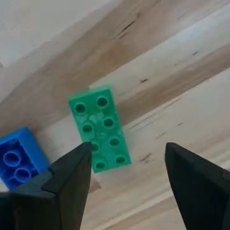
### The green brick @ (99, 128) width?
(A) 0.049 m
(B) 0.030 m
B

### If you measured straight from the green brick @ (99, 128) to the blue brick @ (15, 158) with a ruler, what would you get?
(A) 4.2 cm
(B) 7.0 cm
B

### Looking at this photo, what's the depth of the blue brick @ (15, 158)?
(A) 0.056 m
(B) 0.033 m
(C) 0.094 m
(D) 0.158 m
D

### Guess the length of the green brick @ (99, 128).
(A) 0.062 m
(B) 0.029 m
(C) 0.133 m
A

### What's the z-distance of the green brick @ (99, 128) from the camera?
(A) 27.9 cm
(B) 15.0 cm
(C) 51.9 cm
B

